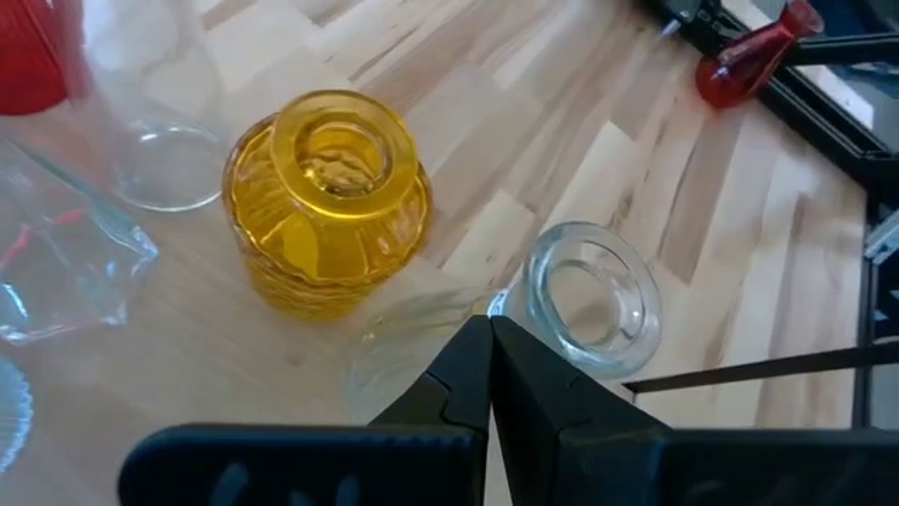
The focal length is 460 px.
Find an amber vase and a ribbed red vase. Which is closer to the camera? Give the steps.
Amber vase: at (326, 194), depth ≈ 13.4 cm
Ribbed red vase: at (33, 83), depth ≈ 19.5 cm
Comparison: 13.4 < 19.5
Closer to the camera: amber vase
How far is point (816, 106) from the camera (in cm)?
53.9
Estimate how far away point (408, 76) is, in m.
0.35
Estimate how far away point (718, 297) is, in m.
0.38
